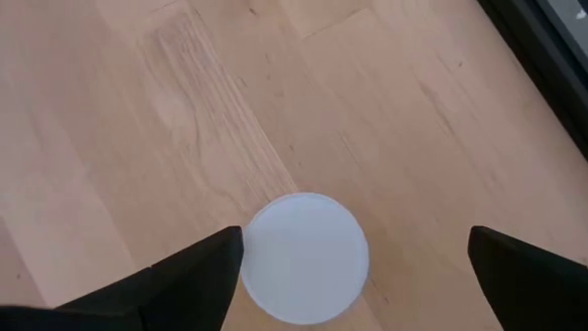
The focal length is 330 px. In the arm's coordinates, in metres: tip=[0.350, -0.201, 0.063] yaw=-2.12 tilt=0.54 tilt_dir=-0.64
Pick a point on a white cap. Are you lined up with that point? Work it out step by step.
White cap: at (305, 258)
Spot straight below the gripper: (354, 236)
Gap right in the image ~ -0.016 m
Gap up in the image ~ -0.008 m
Image right, in the arm's axes = (cos(yaw), sin(yaw)) = (cos(-2.12), sin(-2.12)) = (-0.522, -0.853)
Image up, in the arm's axes = (-sin(yaw), cos(yaw)) = (0.853, -0.522)
Move = gap right * image right + gap up * image up = -0.016 * (-0.522, -0.853) + (-0.008) * (0.853, -0.522) = (0.002, 0.018) m
New position = tip + move = (0.350, -0.201) + (0.002, 0.018) = (0.352, -0.183) m
Distance to move = sqrt(0.002**2 + 0.018**2) = 0.018 m
Lined up (within 0.02 m)? 0.018 < 0.02, so yes
